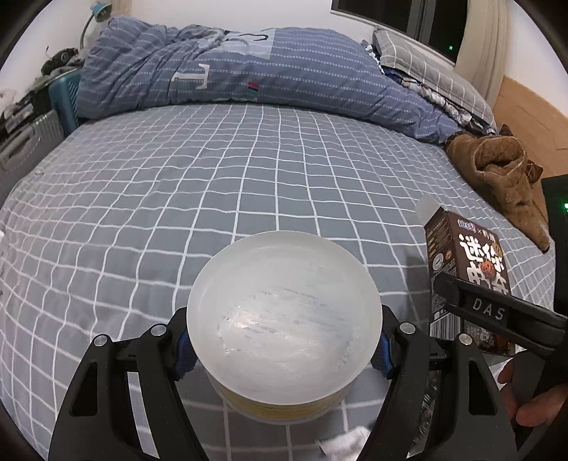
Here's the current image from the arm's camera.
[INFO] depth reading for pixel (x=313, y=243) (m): 0.078
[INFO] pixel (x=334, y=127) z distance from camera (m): 0.552
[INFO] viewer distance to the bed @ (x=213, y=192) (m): 0.293
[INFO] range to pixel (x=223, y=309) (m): 0.064
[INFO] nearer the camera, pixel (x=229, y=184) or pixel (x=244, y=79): pixel (x=229, y=184)
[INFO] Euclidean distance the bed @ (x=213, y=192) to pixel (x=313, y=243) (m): 0.248
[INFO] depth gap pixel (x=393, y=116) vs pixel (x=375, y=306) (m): 0.533
